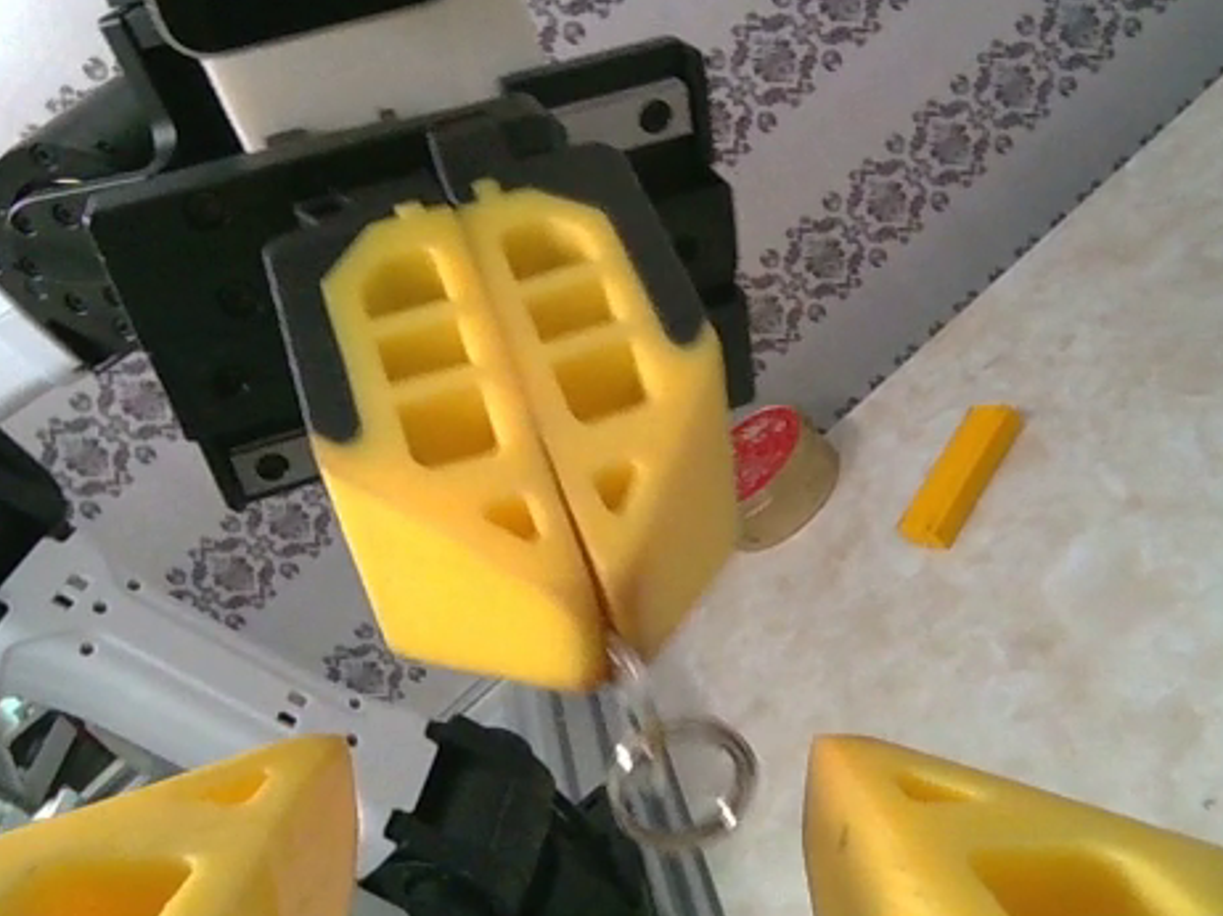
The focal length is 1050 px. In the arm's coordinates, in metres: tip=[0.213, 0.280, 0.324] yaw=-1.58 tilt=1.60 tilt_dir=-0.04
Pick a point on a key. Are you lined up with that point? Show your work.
Key: pixel (634, 676)
Going straight down, the gripper lands: below the picture
Offset right in the picture ≈ 0.002 m
Offset up in the picture ≈ 0.019 m
Picture right, in the arm's axes = (cos(yaw), sin(yaw)) = (cos(-1.58), sin(-1.58)) = (-0.009, -1.000)
Picture up, in the arm's axes = (-sin(yaw), cos(yaw)) = (1.000, -0.009)
Move = offset right × picture right + offset up × picture up = 0.002 × (-0.009, -1.000) + 0.019 × (1.000, -0.009) = (0.019, -0.002) m
Goal = tip + move = (0.213, 0.280) + (0.019, -0.002) = (0.232, 0.278) m
Distance to move = √(0.019² + (-0.002)²) = 0.019 m
Lined up (within 0.02 m)? 0.019 < 0.02, so yes
